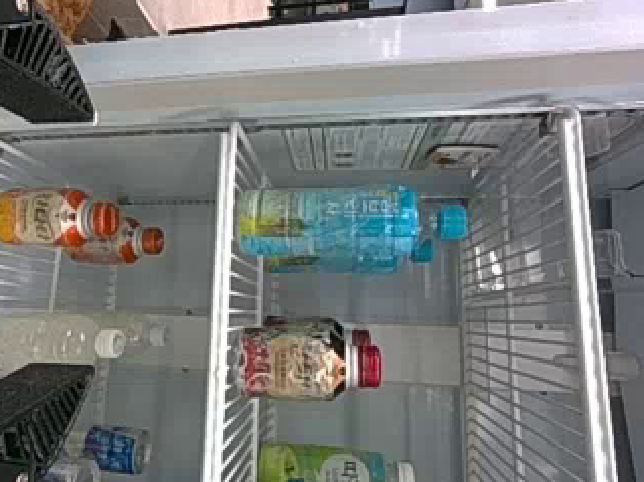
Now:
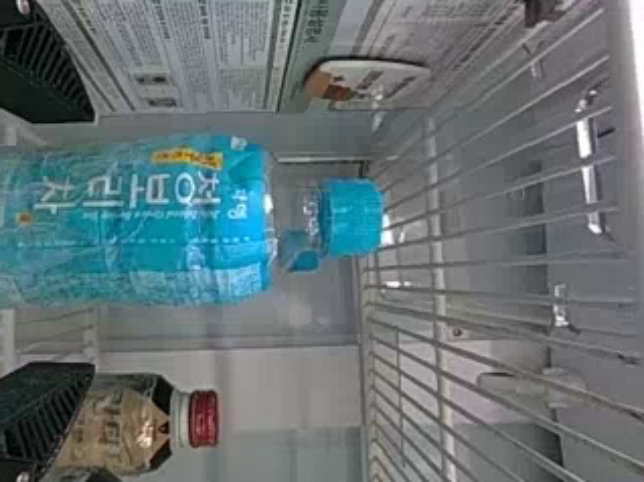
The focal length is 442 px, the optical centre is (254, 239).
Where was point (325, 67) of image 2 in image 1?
[439, 149]
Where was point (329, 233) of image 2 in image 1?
[442, 228]
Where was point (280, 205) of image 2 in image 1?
[421, 214]
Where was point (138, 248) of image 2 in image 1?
[365, 228]
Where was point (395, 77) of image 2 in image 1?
[480, 153]
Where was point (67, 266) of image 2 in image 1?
[336, 233]
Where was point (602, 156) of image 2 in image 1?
[562, 195]
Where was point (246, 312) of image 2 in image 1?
[377, 301]
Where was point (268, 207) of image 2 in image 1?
[417, 214]
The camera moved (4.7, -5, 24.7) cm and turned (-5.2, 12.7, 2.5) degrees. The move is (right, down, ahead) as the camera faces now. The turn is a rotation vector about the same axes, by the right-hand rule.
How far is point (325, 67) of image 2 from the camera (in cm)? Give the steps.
In image 1: (439, 149)
Lens distortion: small
Corrected for the turn = (439, 149) rotated by (5.2, -12.7, -2.5) degrees = (330, 108)
Disparity in y = 108 − 67 = 41 px
Pixels from centre = 108 − 239 = -131 px
Depth = (focal length × move down − pixels from centre × move ahead) / disparity = (442 × (-5) − (-131) × 24.7) / 41 = (-2210 − (-3235.7)) / 41 = 1025.7 / 41 = 25.0 cm
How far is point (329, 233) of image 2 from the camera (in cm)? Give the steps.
In image 1: (442, 228)
Lens distortion: small
Corrected for the turn = (442, 228) rotated by (5.2, -12.7, -2.5) degrees = (334, 184)
Disparity in y = 184 − 233 = -49 px
Pixels from centre = 184 − 239 = -55 px
Depth = (focal length × move down − pixels from centre × move ahead) / disparity = (442 × (-5) − (-55) × 24.7) / (-49) = (-2210 − (-1358.5)) / (-49) = -851.5 / (-49) = 17.4 cm
